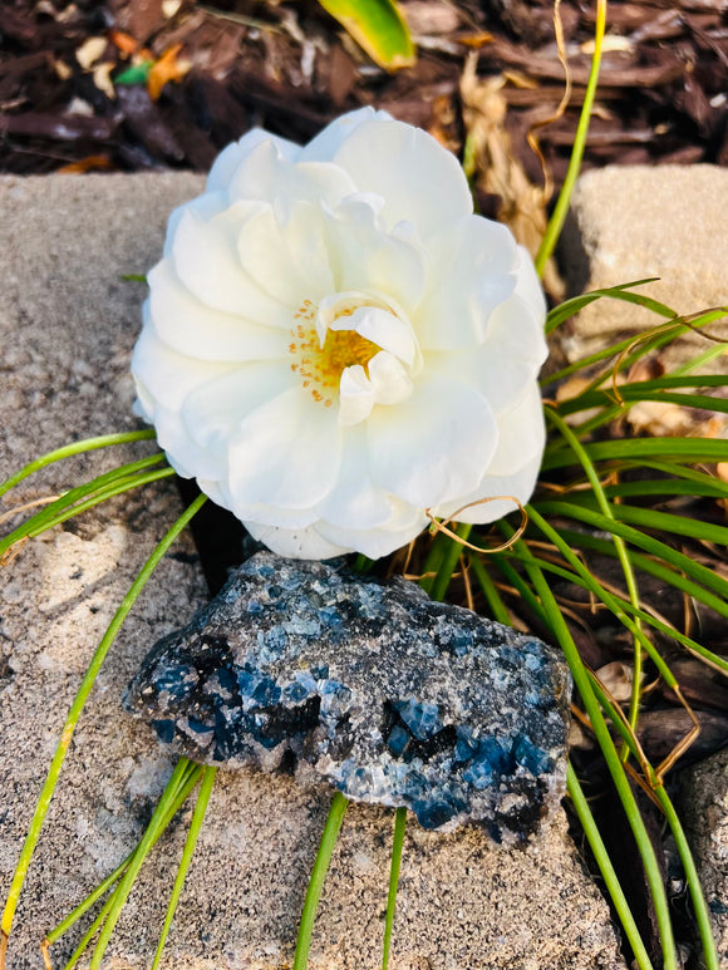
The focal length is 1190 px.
Prompt: I need the length of the blue fluorite specimen near (367, 695). Give it in millimetres. Number only.
Response: 82

Prompt: Estimate the white camellia flower near (344, 341)'s real width, not how big it looks in the image. Give it in millimetres. Number only.
Response: 87

Prompt: Straight-line distance, the white camellia flower near (344, 341) to the blue fluorite specimen near (367, 695) (millimetres)? Number only.
Response: 73

Prompt: Which one is closer to the lens, the blue fluorite specimen near (367, 695) or the dried leaf near (503, 166), in this image?
Response: blue fluorite specimen

